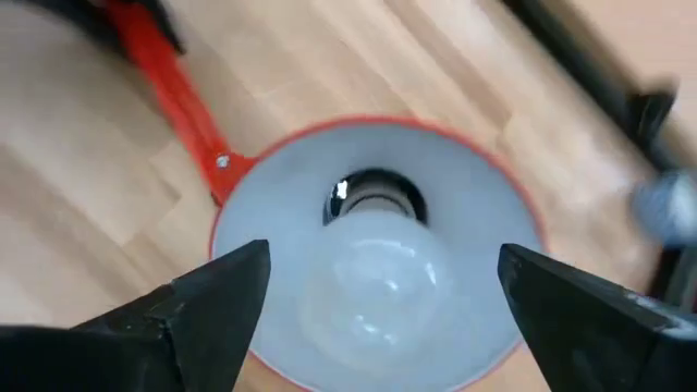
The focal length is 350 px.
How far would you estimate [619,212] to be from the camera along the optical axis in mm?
359

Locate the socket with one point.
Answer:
(376, 196)

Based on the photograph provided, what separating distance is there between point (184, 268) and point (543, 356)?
0.617 ft

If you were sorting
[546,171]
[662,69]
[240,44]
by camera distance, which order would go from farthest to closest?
[662,69] → [546,171] → [240,44]

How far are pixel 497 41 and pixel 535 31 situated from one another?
5.8cm

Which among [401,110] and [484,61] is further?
[484,61]

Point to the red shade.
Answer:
(479, 201)

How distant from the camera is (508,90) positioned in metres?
0.339

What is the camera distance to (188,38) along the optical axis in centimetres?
23.5

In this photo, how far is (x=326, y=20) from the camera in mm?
279

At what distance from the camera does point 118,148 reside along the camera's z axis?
0.205 metres

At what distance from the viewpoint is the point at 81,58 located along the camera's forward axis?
0.681 feet

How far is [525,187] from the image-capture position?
31.9cm

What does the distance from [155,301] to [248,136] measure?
183mm

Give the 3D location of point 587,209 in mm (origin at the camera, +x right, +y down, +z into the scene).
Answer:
(228, 10, 343)

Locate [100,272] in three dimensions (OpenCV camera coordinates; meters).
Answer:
(-0.138, 0.040, 0.188)

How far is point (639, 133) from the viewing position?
37.1cm

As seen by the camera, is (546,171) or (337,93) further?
(546,171)

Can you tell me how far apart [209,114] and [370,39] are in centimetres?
15.3
